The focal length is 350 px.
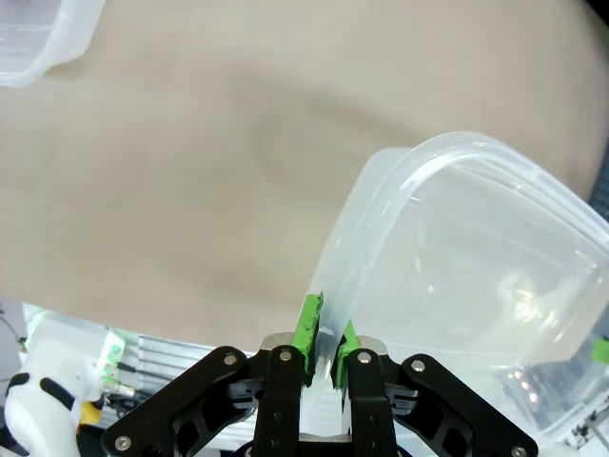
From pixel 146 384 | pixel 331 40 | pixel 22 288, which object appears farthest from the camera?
pixel 146 384

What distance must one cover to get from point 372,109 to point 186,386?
28.9 centimetres

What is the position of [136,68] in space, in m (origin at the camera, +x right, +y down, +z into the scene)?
(-0.149, -0.147, 0.257)

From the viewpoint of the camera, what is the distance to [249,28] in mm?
261

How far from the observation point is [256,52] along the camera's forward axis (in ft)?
0.892

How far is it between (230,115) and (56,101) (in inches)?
6.94

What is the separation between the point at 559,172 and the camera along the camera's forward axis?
37.7 cm

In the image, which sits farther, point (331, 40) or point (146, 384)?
point (146, 384)

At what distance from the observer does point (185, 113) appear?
0.283 m

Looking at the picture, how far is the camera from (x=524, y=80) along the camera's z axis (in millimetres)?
316

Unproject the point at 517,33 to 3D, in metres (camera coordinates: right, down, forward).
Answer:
(0.242, -0.227, 0.292)

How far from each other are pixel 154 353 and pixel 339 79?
1.751 feet

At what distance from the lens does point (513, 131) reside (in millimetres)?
341

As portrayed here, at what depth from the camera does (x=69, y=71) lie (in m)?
0.243

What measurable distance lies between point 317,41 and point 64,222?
1.012 ft

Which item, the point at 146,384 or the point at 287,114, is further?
the point at 146,384

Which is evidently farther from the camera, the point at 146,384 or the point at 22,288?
the point at 146,384

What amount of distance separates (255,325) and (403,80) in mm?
310

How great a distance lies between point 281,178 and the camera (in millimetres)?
324

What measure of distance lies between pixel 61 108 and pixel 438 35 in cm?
37.3

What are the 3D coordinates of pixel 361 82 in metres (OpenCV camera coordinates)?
(0.052, -0.140, 0.296)

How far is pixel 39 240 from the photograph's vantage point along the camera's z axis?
302 millimetres

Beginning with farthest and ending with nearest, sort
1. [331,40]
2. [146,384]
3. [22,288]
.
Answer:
[146,384] → [22,288] → [331,40]
